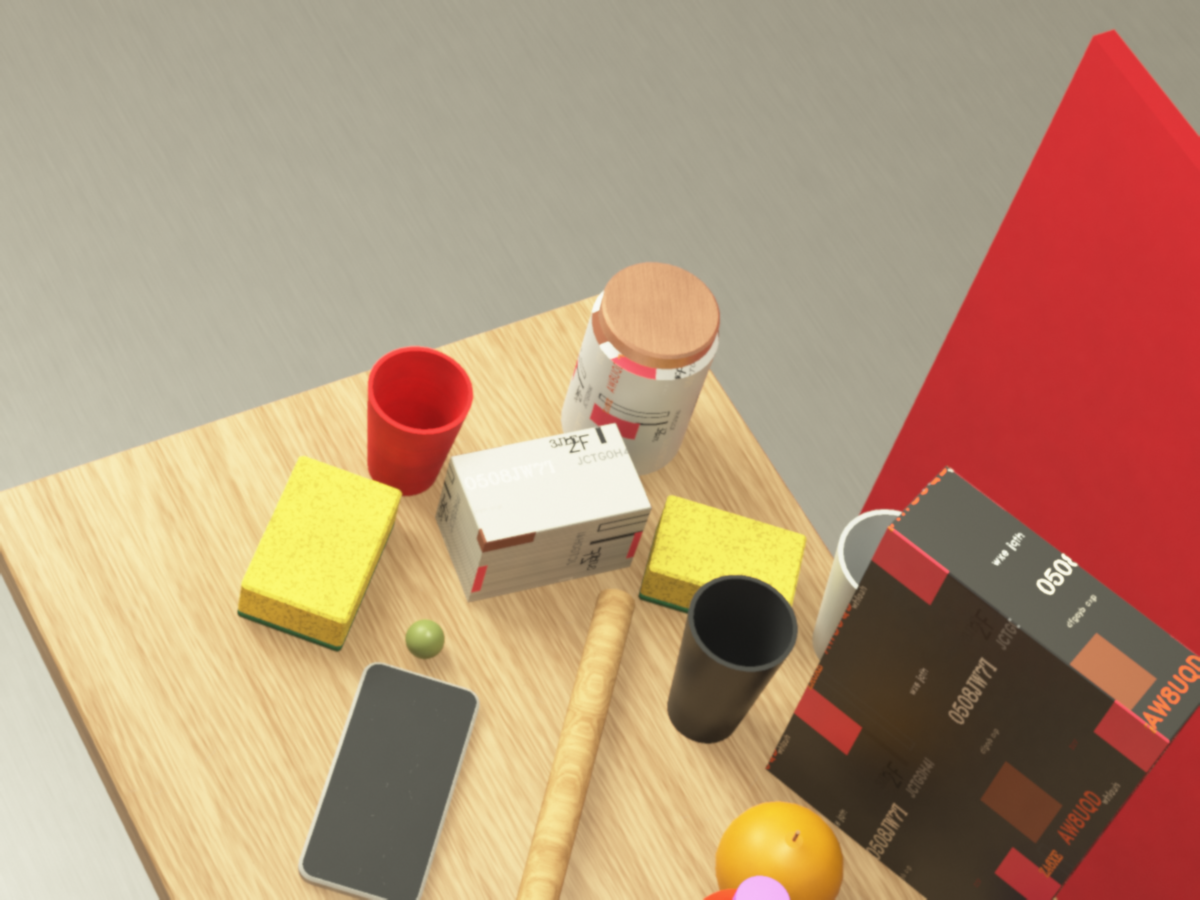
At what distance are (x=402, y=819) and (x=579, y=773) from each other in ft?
0.365

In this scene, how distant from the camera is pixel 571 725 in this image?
167.1cm

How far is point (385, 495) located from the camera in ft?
5.651

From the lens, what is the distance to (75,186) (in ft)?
9.847

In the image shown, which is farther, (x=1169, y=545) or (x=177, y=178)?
(x=177, y=178)

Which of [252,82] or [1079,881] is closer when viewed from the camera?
[1079,881]

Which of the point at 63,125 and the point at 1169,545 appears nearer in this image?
the point at 1169,545

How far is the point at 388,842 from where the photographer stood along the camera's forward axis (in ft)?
5.311

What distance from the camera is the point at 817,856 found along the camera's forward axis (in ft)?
5.246

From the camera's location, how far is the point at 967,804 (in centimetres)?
158.5

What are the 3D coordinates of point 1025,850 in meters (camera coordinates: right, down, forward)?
(0.247, 0.233, 1.575)

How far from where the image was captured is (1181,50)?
3.460 meters

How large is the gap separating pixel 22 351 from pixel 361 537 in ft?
4.137

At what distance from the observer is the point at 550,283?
10.009ft

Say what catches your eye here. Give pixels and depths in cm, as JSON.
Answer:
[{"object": "sponge", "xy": [318, 553], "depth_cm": 168.9}]

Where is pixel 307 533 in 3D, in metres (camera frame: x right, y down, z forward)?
(-0.183, 0.052, 1.695)

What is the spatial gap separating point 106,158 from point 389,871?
159.4 centimetres

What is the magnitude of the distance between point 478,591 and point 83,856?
3.184 feet
